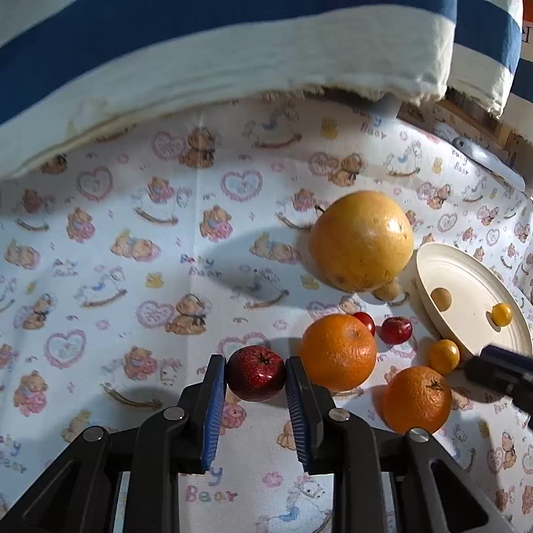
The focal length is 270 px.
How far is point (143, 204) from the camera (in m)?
0.217
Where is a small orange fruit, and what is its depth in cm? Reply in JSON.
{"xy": [338, 348], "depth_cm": 14.3}
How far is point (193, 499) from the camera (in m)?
0.111
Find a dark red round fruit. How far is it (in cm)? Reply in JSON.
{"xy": [397, 330], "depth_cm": 18.5}
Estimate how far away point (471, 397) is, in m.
0.167
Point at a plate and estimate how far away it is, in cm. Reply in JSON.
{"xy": [472, 284], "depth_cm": 26.7}
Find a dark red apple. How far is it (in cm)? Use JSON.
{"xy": [255, 373], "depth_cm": 10.9}
